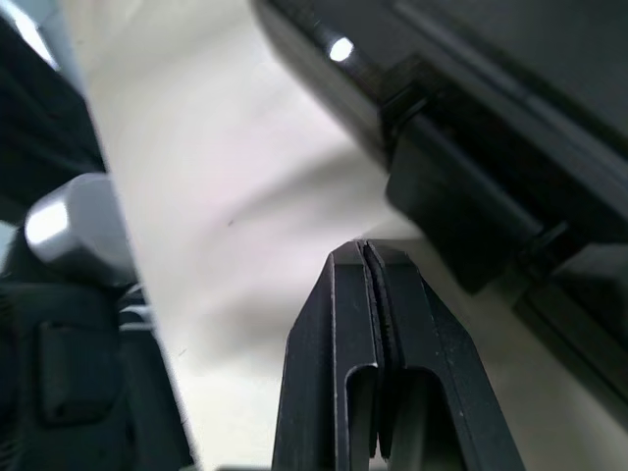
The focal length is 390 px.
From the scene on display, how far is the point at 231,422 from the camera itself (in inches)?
3.79

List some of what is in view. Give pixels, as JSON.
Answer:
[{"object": "latch", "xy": [461, 221]}]

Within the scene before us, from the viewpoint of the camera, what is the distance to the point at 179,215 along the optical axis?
13.0 centimetres

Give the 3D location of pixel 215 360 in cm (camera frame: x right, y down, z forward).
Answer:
(-2.6, 3.4, 10.5)

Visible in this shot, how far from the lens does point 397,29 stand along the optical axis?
7.6cm

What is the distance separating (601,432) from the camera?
0.238 feet

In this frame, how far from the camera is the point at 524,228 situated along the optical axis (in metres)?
0.06

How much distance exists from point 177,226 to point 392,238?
2.80 inches

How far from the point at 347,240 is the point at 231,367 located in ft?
0.15

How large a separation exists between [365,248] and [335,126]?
0.144ft

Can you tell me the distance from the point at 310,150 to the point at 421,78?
0.164ft

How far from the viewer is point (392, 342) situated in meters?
0.06

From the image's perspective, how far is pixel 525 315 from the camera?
76 millimetres

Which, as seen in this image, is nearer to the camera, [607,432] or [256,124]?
[607,432]

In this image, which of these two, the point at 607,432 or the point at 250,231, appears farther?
the point at 250,231

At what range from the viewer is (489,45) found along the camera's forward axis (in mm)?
70

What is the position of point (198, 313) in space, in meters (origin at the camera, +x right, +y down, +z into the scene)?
(-0.032, 0.023, 0.112)

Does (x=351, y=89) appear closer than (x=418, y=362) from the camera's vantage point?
No
